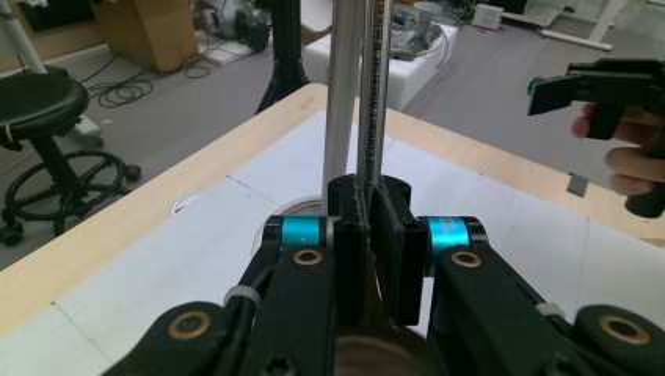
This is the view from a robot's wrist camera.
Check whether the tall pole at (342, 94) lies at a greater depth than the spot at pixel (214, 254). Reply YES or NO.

NO

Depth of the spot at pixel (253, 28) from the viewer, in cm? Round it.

approx. 218 cm

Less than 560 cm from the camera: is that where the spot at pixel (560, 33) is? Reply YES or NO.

YES

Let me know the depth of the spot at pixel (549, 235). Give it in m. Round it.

approx. 0.37 m

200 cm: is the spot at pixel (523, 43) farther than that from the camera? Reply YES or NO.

YES

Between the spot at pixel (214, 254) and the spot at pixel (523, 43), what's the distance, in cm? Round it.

approx. 319 cm

